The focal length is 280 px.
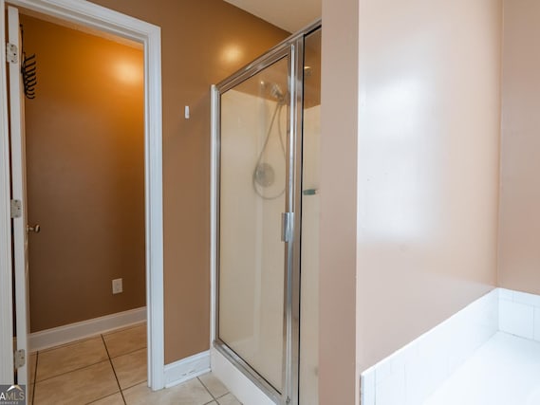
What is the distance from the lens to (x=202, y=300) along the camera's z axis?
186cm

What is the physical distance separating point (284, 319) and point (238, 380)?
1.89ft

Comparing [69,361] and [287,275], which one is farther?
[69,361]

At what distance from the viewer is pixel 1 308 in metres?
1.28

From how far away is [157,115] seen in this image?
1.62 meters

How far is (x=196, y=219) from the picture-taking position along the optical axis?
5.99 ft

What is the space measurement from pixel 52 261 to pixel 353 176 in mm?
2489

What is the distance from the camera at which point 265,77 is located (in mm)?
1500

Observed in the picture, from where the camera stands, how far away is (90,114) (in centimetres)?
229

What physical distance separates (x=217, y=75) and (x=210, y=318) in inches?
65.0

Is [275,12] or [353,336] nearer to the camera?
[353,336]

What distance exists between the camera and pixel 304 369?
4.22ft

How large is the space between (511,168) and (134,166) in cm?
263

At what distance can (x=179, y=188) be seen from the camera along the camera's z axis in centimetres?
174

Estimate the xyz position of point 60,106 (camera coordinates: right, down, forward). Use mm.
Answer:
(-1634, -747, 2160)

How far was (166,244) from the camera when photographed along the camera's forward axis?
5.55 ft

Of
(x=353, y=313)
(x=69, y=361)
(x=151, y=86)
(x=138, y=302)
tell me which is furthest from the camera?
(x=138, y=302)

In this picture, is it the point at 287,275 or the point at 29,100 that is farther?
the point at 29,100

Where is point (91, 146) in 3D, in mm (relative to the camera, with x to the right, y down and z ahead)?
(-1487, -467, 2311)

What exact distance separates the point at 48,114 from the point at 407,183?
255 centimetres

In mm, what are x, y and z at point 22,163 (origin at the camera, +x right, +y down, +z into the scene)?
(-1283, -202, 1434)

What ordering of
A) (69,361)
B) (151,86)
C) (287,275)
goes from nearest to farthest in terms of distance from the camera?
(287,275), (151,86), (69,361)

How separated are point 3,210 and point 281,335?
145cm
